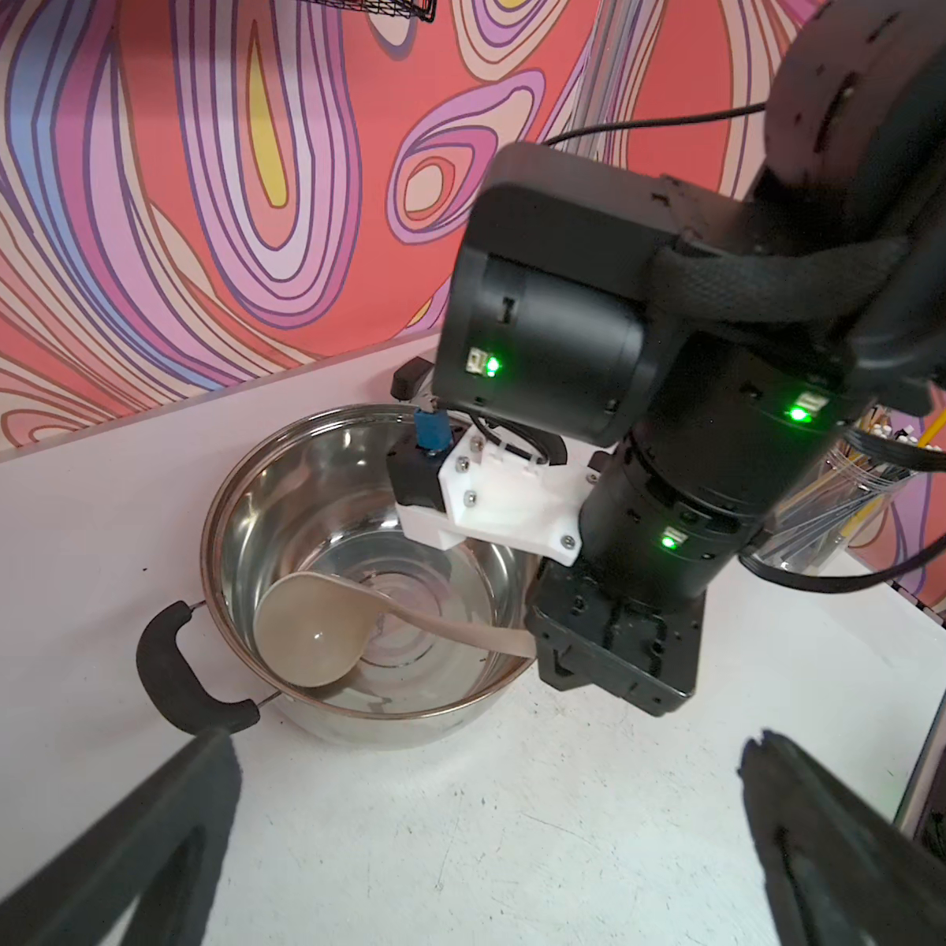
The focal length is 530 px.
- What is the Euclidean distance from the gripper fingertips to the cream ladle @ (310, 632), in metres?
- 0.313 m
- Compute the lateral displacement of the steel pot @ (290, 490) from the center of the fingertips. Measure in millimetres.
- Left by 164 mm
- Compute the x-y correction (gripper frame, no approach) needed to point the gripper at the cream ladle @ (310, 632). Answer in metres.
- Left by 0.129 m and down by 0.180 m
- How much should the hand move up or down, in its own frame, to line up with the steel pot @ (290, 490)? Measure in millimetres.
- Down by 124 mm
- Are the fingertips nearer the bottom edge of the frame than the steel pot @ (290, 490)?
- Yes
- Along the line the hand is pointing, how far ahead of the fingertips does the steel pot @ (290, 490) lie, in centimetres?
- 31.3 cm
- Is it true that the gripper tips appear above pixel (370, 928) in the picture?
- Yes
